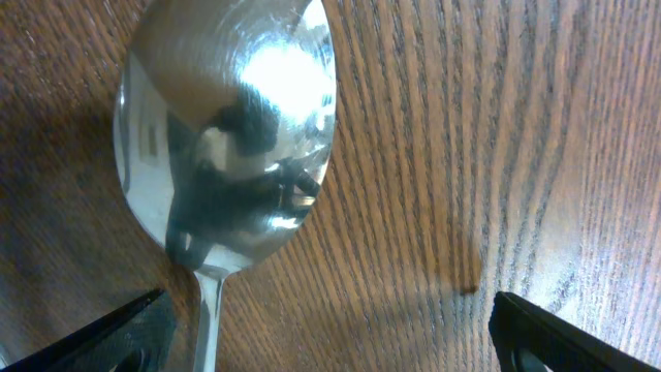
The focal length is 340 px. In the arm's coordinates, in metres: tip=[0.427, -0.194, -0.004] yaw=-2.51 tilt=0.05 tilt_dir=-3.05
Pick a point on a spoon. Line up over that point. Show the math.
Spoon: pixel (223, 127)
Going straight down, the gripper lands at: (326, 297)
Gap right in the image ≈ -0.020 m
Gap up in the image ≈ 0.054 m
Image right, in the arm's axes = (cos(yaw), sin(yaw)) = (cos(-2.51), sin(-2.51)) = (-0.807, -0.590)
Image up, in the arm's axes = (-sin(yaw), cos(yaw)) = (0.590, -0.807)
Move = gap right × image right + gap up × image up = -0.020 × (-0.807, -0.590) + 0.054 × (0.590, -0.807) = (0.048, -0.032) m
Target = tip + move = (0.427, -0.194) + (0.048, -0.032) = (0.475, -0.226) m
Distance to move = √(0.048² + (-0.032)²) = 0.058 m
Lined up to begin with (within 0.02 m)? 0.058 ≥ 0.02, so no
